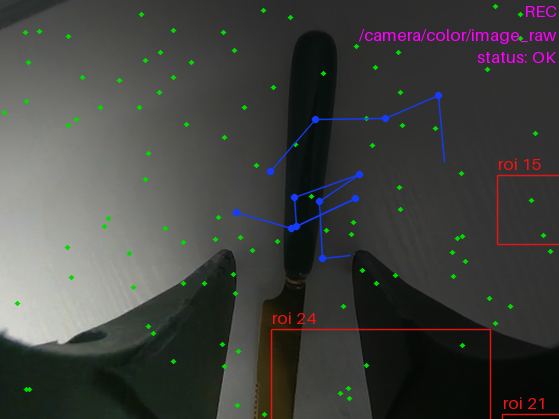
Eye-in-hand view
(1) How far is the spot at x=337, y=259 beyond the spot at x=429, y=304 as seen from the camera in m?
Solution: 0.054 m, approximately.
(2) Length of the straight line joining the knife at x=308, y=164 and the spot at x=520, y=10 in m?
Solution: roughly 0.086 m
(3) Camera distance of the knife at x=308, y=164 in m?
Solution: Roughly 0.138 m from the viewpoint.
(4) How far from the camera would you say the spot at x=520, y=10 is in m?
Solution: It's roughly 0.131 m from the lens.
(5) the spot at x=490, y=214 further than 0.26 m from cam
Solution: No.
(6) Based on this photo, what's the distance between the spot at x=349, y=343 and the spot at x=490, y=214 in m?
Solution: The distance is about 0.068 m.
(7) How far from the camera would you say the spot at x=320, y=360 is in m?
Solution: 0.154 m from the camera.
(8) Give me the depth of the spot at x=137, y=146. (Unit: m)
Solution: Maybe 0.147 m.
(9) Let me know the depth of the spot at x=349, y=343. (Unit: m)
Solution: 0.152 m or so.
